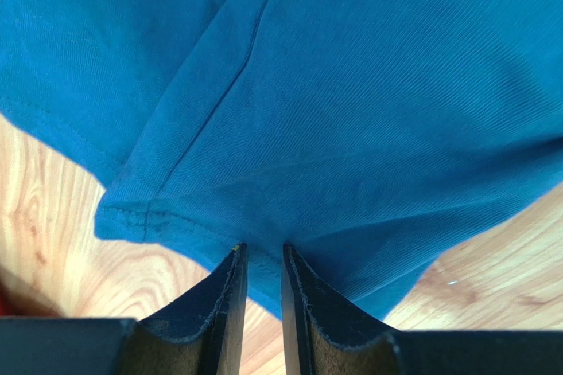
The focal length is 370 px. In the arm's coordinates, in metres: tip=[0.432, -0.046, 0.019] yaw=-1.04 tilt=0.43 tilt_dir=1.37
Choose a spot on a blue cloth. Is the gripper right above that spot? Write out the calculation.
Blue cloth: pixel (349, 128)
Where the gripper would land: (268, 249)
Gap right in the image ≈ 0.025 m
Gap up in the image ≈ 0.056 m
Image right, in the arm's axes = (cos(yaw), sin(yaw)) = (cos(-1.04), sin(-1.04)) = (0.506, -0.862)
Image up, in the arm's axes = (-sin(yaw), cos(yaw)) = (0.862, 0.506)
Move = gap right * image right + gap up * image up = 0.025 * (0.506, -0.862) + 0.056 * (0.862, 0.506) = (0.061, 0.007) m
Target = tip + move = (0.432, -0.046) + (0.061, 0.007) = (0.493, -0.039) m
Distance to move = sqrt(0.061^2 + 0.007^2) = 0.061 m
Lined up (within 0.02 m)? 0.061 >= 0.02, so no
